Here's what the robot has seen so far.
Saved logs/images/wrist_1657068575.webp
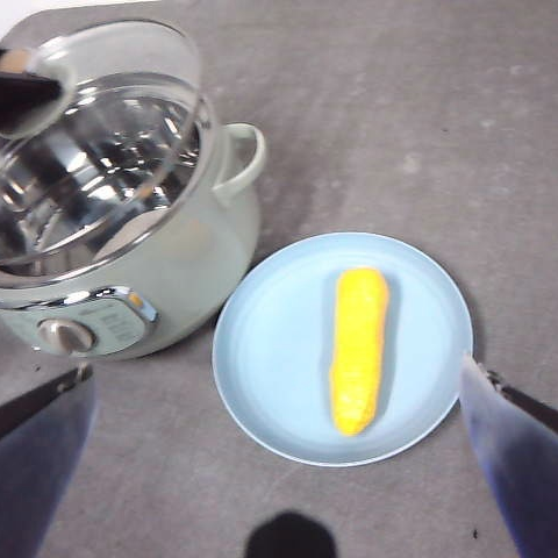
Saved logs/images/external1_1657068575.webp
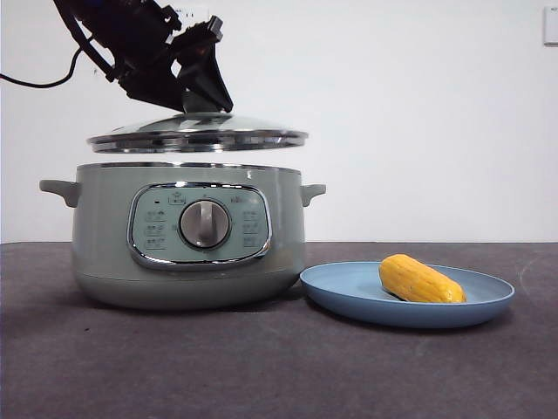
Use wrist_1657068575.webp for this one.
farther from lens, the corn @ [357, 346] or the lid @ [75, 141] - the lid
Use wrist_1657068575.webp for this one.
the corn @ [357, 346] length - 13 centimetres
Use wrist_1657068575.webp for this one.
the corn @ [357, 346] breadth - 4 centimetres
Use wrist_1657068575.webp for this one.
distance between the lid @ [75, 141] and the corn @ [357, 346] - 33 centimetres
